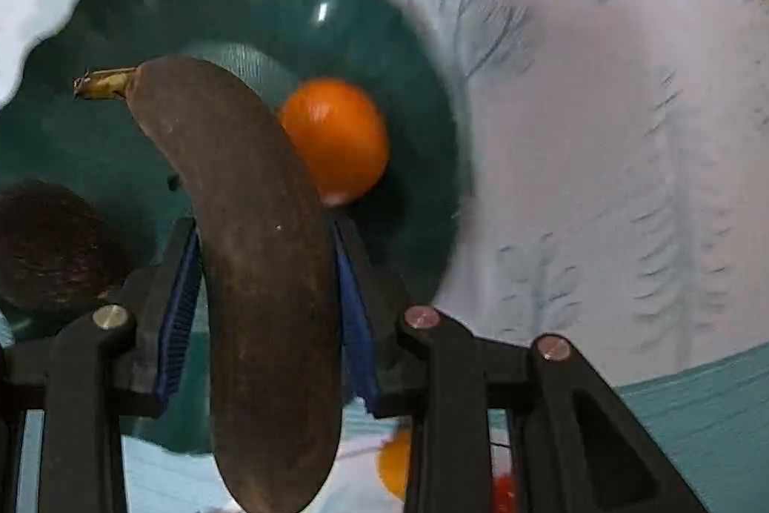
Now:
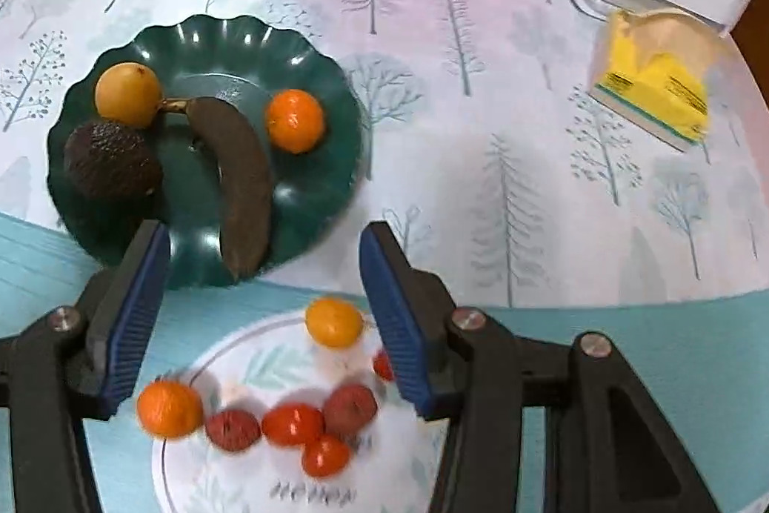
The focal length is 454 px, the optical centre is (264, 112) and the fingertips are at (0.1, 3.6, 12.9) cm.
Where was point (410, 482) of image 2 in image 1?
out of view
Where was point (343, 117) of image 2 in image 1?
[413, 107]
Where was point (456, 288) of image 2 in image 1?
[613, 363]
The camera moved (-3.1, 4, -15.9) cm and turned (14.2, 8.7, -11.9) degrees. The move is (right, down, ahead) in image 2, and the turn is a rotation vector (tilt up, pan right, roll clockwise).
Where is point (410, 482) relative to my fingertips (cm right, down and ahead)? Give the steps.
In image 1: out of view, so can't triangulate
Depth ≈ 19.5 cm
Right of the camera ≈ 8.8 cm
Down from the camera ≈ 22.3 cm
From the fingertips = (right, down, depth) - fingertips = (8.8, 22.3, 19.5) - (0.1, 3.6, 12.9) = (8.7, 18.7, 6.6) cm
Is that point where the fingertips would close? no
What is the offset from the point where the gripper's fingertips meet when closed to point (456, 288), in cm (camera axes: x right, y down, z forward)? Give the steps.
In image 1: (613, 363)
Lens distortion: too large to triangulate
Depth ≈ 26.8 cm
Right of the camera ≈ 12.9 cm
Down from the camera ≈ 11.8 cm
From the fingertips = (right, down, depth) - fingertips = (12.9, 11.8, 26.8) - (0.1, 3.6, 12.9) = (12.8, 8.2, 13.9) cm
Is that point where the fingertips would close? no
